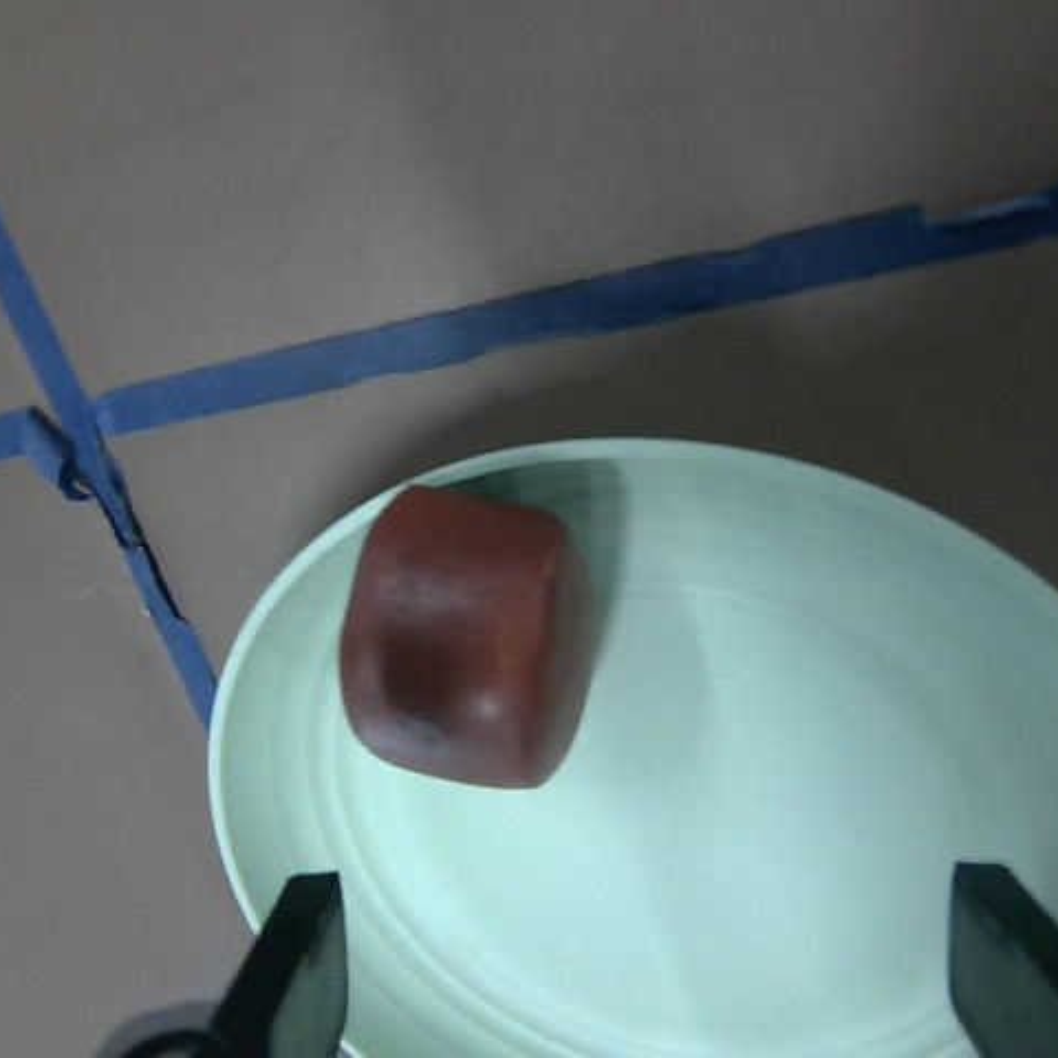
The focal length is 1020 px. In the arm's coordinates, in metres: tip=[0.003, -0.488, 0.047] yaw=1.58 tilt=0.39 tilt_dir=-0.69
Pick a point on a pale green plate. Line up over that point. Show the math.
Pale green plate: at (847, 704)
Going straight down, the gripper lands at: (689, 711)
Gap right in the picture ~ 0.031 m
Gap up in the picture ~ 0.006 m
Picture right, in the arm's axes = (cos(yaw), sin(yaw)) = (cos(1.58), sin(1.58)) = (-0.009, 1.000)
Picture up, in the arm's axes = (-sin(yaw), cos(yaw)) = (-1.000, -0.009)
Move = gap right * picture right + gap up * picture up = 0.031 * (-0.009, 1.000) + 0.006 * (-1.000, -0.009) = (-0.006, 0.031) m
Goal = tip + move = (0.003, -0.488) + (-0.006, 0.031) = (-0.003, -0.457) m
Length of the move = sqrt((-0.006)**2 + 0.031**2) = 0.032 m
Lined up before moving (within 0.02 m)? 0.032 >= 0.02, so no
